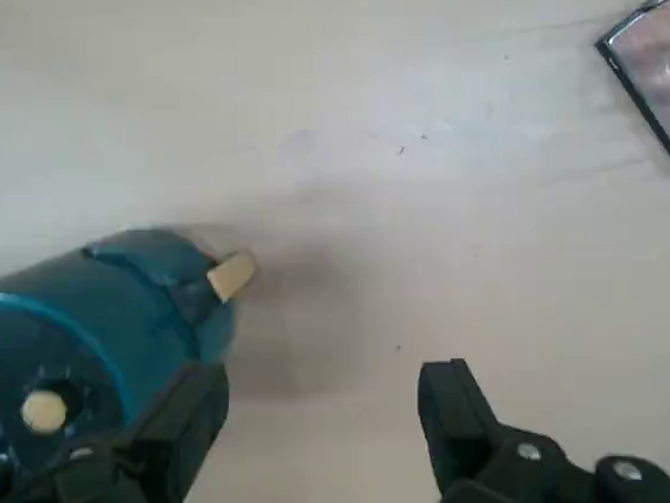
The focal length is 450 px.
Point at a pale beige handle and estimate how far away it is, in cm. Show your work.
Location: (231, 274)
Edges: (224, 261), (242, 286)
Span in the image = √((242 − 224)² + (286 − 261)²) = 31 px
True span ≈ 3.9 cm
Distance from the camera = focal length × true span / span in the image = 450 × 3.9 / 31 = 56.6 cm
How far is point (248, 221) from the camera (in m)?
0.590
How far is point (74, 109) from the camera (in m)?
0.568
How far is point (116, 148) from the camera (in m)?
0.576
